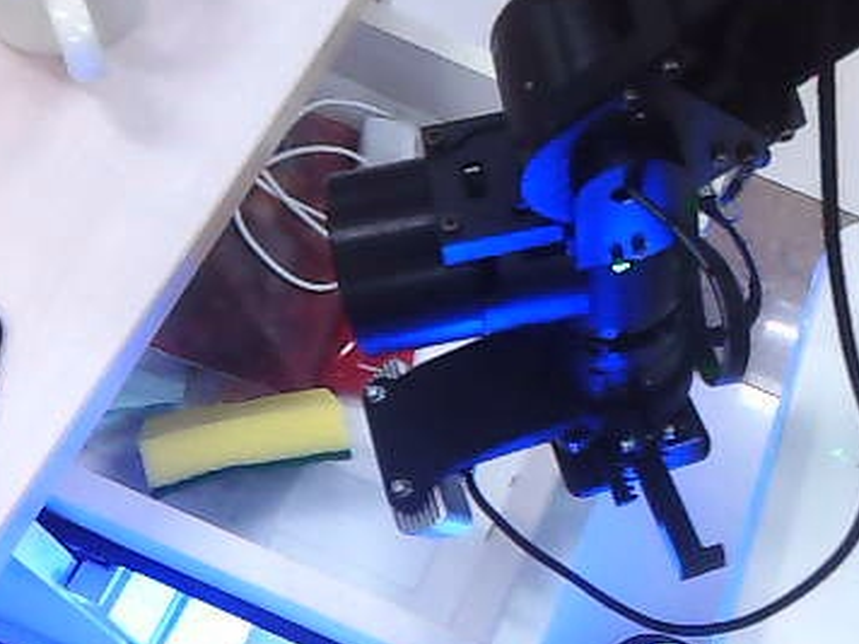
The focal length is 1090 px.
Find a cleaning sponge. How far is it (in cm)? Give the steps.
Pixel: (247, 437)
Edge pixels: (141, 453), (348, 418)
Span in the image = √((348 − 141)² + (453 − 418)²) = 210 px
True span ≈ 10.4 cm
Depth = focal length × true span / span in the image = 1090 × 10.4 / 210 = 54.0 cm
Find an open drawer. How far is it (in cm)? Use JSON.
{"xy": [223, 350], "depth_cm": 62.7}
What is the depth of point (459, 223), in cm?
32.0
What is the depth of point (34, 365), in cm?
46.6
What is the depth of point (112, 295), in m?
0.485
